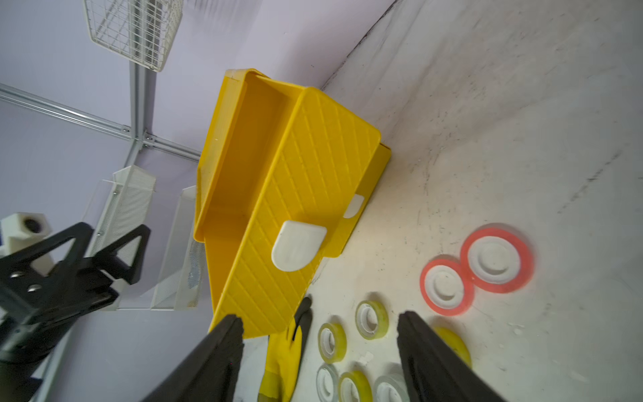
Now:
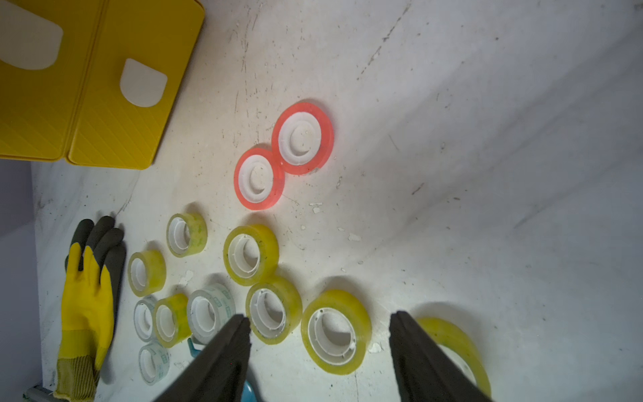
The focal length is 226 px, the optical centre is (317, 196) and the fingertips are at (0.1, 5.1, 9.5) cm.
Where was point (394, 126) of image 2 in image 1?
[621, 264]
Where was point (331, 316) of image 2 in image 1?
out of view
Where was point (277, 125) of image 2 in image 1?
[465, 243]
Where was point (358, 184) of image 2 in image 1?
[575, 317]
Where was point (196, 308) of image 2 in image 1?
[381, 393]
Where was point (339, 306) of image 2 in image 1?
out of view
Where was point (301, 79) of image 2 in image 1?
[487, 206]
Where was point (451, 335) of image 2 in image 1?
out of view
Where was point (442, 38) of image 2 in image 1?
out of view
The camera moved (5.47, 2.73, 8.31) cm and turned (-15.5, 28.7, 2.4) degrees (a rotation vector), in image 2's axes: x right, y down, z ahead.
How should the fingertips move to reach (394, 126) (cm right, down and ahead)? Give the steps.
Same point in image 1: (621, 264)
Lens distortion: small, but non-square pixels can throw off triangulation
Depth ≈ 15.5 cm
Right of the camera ≈ 5.3 cm
Down from the camera ≈ -4.5 cm
Offset = (right, down, depth) − fingertips = (5.3, -4.5, 15.5) − (0.1, 5.1, 9.5) = (5.2, -9.6, 6.0) cm
Between the fingers? no
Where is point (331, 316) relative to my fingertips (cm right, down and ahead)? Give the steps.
Same point in image 1: out of view, so can't triangulate
Depth ≈ 16.8 cm
Right of the camera ≈ 1.0 cm
Down from the camera ≈ 8.4 cm
Offset = (right, down, depth) − fingertips = (1.0, 8.4, 16.8) − (0.1, 5.1, 9.5) = (0.9, 3.3, 7.3) cm
Between the fingers? no
